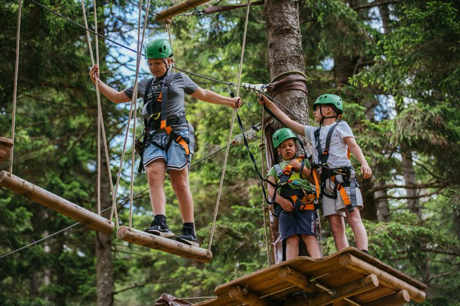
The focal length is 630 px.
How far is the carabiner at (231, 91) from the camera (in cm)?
615.6
